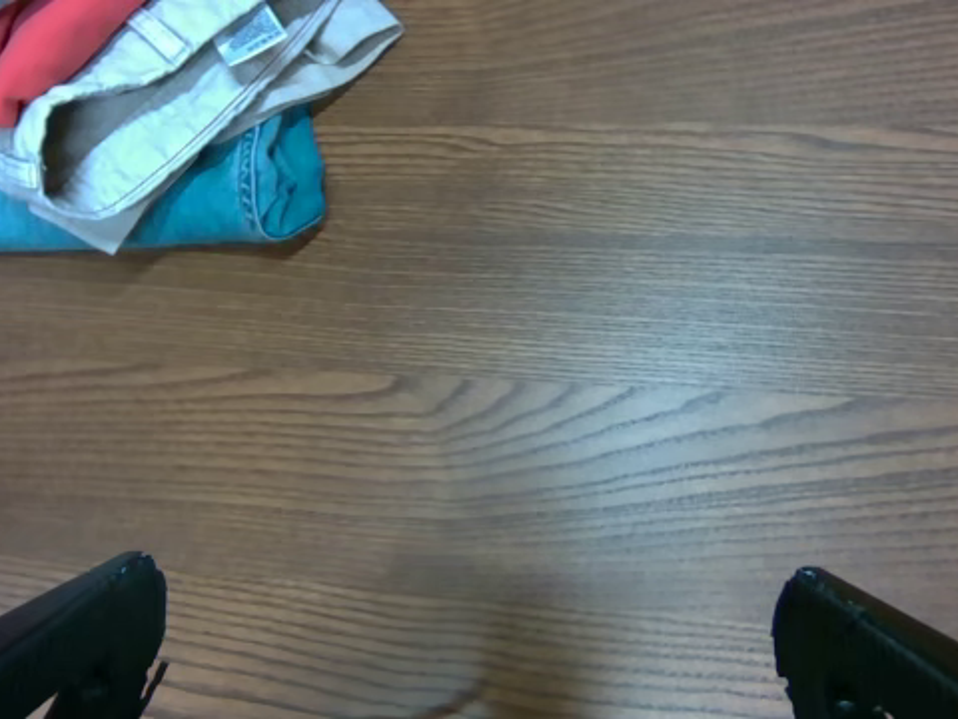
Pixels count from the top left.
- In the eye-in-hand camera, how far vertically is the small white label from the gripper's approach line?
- Up by 3 inches.
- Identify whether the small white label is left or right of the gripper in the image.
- Left.
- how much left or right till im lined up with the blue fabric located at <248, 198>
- Left by 5 inches.
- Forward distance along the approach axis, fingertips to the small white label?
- Approximately 13 inches.
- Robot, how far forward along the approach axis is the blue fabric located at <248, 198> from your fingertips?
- Approximately 12 inches.
